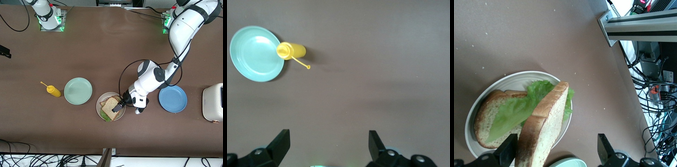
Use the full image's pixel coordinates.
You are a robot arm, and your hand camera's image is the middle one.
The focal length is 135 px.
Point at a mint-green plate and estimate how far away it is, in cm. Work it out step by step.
Position in the image: (256, 53)
Endpoints: (250, 26), (262, 81)
Span in the image = sqrt((262 - 250)^2 + (81 - 26)^2) = 56 px
Actual span ≈ 20.2 cm
Distance from the camera = focal length * actual span / span in the image = 135 * 20.2 / 56 = 48.7 cm
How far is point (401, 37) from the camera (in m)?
0.490
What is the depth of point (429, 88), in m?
0.535
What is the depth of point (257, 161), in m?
0.095
